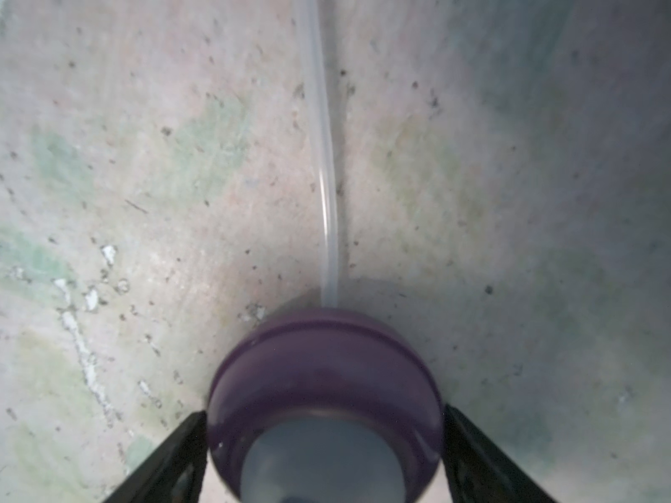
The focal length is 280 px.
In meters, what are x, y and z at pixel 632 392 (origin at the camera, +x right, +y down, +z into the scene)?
(0.095, 0.043, 0.096)

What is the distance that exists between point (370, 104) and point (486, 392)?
90 millimetres

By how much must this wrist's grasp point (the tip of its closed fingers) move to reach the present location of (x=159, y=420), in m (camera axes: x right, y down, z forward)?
(-0.057, 0.002, 0.001)

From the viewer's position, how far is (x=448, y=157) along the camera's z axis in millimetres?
78

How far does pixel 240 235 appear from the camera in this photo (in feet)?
0.26

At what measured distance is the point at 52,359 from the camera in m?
0.09

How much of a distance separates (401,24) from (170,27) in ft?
0.18

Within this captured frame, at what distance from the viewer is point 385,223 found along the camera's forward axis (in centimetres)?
8.1

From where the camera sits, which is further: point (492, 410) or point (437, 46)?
point (492, 410)

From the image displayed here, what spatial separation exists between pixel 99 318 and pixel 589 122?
14.8 cm

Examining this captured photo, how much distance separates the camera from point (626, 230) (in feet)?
0.28

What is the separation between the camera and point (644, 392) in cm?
9.7

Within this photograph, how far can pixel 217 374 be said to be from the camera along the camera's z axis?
7.6 cm

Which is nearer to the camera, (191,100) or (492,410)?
(191,100)

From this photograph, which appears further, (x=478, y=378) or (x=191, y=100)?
(x=478, y=378)

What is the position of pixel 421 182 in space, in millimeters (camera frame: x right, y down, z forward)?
(23, -17, 79)

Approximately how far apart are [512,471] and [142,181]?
116mm

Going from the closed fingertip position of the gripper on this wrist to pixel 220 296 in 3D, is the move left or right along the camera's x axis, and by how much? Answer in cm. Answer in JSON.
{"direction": "left", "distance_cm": 2.9}

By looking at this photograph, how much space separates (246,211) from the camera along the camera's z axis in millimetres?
79

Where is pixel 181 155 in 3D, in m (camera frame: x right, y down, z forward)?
(-0.042, -0.024, 0.074)

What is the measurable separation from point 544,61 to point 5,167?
0.471ft

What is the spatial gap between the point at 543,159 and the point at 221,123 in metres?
0.09

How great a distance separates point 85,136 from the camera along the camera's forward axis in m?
0.07

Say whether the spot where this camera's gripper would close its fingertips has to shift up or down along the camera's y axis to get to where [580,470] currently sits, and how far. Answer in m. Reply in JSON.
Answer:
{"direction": "down", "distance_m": 0.018}

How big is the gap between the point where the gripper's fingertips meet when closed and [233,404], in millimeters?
37
